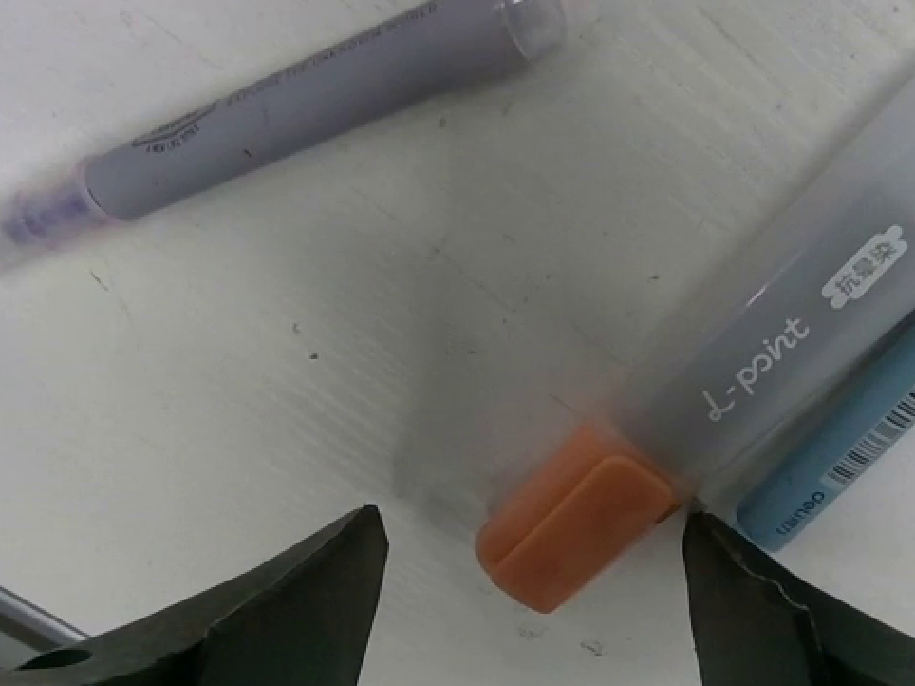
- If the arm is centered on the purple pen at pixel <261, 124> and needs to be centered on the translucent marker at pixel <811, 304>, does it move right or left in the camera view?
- right
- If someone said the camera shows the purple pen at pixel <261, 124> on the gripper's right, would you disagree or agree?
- disagree
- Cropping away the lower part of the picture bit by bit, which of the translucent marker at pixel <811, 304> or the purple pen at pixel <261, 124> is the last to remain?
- the purple pen
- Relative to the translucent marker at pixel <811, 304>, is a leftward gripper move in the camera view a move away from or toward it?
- away from
